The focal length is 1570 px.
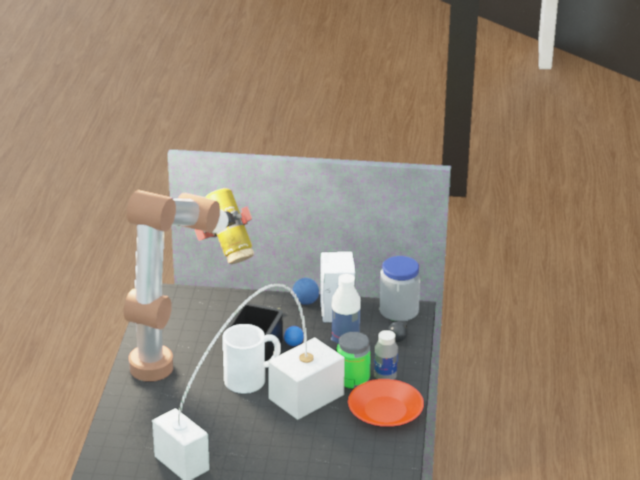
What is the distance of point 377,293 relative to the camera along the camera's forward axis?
374.8cm

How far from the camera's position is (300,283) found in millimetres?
3271

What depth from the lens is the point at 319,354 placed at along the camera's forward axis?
2993mm

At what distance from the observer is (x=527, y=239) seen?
16.813 ft

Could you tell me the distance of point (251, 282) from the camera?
12.373 feet

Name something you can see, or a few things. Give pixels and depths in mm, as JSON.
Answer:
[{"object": "jar", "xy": [355, 358], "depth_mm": 3009}, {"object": "bottle", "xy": [386, 357], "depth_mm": 3044}]

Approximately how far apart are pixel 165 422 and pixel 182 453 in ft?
0.234

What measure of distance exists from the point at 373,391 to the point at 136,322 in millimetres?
476

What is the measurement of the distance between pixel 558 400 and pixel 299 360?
1.609 m

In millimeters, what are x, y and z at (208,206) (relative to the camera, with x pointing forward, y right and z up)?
(3033, -216, 65)

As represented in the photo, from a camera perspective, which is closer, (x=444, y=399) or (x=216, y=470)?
(x=216, y=470)

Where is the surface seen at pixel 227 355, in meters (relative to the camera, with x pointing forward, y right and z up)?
(3.012, -0.178, -0.222)

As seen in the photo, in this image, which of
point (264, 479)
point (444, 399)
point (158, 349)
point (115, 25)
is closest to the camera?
point (264, 479)

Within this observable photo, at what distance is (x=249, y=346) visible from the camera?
10.083ft

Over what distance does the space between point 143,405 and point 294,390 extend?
0.300 metres

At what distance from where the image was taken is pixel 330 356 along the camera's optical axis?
2.988 metres

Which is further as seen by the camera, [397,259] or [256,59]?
[256,59]

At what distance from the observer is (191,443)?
109.52 inches
